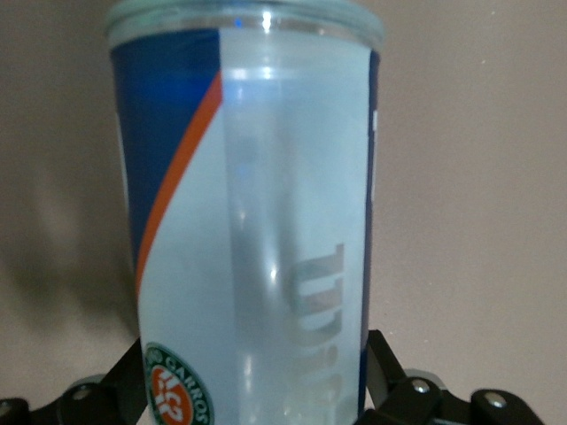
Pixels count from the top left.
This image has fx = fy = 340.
Question: depth from camera for the can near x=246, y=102
Report lengths in centimetres. No need to be exact.
Answer: 8cm

Question: How far up or down in the gripper frame must the TCP shift to be aligned with the can? Report lengths in centimetres. No need to be exact.
Answer: 10cm up

